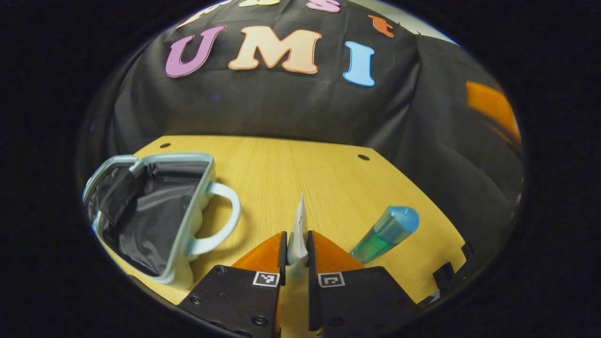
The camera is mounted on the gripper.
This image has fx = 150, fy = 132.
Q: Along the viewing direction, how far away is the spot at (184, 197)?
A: Around 23.1 centimeters.
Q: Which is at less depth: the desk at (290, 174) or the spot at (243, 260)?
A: The spot at (243, 260).
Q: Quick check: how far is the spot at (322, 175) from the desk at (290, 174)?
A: Around 8.7 centimeters.
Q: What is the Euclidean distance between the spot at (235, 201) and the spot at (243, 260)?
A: Around 14.1 centimeters.
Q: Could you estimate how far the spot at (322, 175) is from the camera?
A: Around 40.4 centimeters.
